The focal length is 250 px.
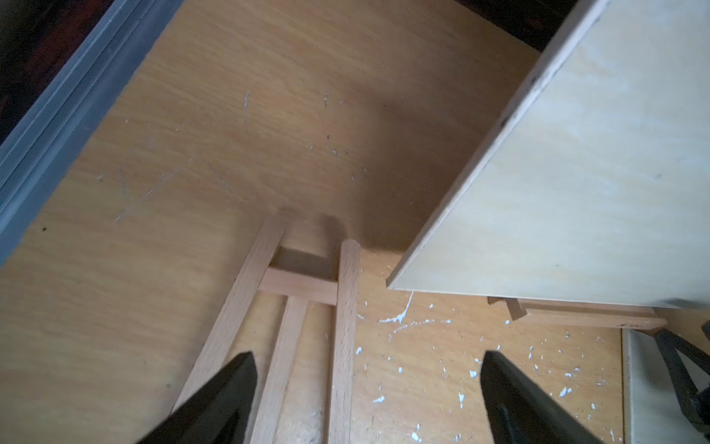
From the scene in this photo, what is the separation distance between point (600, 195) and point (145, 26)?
430 millimetres

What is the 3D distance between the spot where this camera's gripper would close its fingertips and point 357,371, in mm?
162

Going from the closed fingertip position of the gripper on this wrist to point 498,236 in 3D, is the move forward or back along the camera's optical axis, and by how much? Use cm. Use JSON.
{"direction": "forward", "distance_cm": 5.9}

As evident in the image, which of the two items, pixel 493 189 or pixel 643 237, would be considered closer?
pixel 493 189

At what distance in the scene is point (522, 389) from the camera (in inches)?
2.94

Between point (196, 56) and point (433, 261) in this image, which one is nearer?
point (433, 261)

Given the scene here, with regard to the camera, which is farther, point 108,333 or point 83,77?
point 83,77

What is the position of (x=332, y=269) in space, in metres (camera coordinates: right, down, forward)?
(-0.030, 0.042, 0.251)

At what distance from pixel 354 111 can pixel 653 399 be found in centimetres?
51.3

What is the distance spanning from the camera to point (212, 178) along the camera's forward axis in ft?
0.790

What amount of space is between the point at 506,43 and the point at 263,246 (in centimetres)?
47.5

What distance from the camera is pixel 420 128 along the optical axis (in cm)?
31.9

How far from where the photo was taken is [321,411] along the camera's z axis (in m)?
0.222

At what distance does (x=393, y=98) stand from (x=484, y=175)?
0.243m

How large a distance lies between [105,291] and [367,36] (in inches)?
14.95

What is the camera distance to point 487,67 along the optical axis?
381mm

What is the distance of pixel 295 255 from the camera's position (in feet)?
0.803

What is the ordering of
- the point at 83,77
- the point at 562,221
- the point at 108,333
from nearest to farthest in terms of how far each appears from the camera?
the point at 562,221 → the point at 108,333 → the point at 83,77

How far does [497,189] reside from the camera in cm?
12.3

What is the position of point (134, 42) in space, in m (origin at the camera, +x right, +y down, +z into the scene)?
(-0.241, -0.180, 0.262)

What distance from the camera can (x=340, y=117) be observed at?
293 mm

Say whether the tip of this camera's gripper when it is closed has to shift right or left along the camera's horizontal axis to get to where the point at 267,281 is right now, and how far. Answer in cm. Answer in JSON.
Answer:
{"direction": "left", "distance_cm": 7.9}

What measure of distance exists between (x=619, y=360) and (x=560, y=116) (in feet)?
1.312

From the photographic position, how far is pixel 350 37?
32.4 cm

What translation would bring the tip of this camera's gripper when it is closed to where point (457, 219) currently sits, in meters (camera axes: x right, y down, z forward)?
(0.051, -0.053, 0.041)

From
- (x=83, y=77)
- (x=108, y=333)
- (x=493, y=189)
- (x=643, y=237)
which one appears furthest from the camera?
(x=83, y=77)

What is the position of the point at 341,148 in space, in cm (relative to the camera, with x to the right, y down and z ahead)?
(-2.5, -8.1, 28.4)
